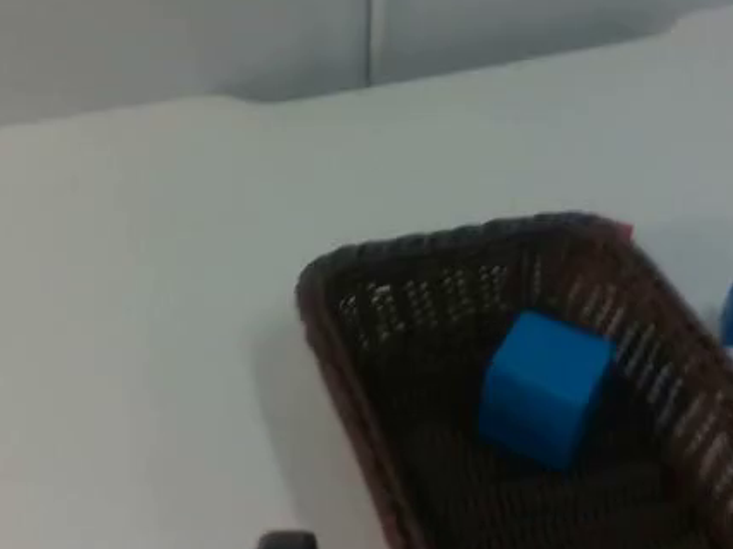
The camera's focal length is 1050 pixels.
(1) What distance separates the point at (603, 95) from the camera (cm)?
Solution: Its depth is about 83.4 cm.
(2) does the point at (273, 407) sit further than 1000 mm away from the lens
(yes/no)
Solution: No.
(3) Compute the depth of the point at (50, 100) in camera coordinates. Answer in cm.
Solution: I'd say 77.2 cm.
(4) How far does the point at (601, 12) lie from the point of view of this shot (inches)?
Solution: Estimated at 35.8 in.
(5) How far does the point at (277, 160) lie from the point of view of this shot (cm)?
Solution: 75.1 cm or so.
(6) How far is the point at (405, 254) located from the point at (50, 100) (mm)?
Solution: That's roughly 343 mm.
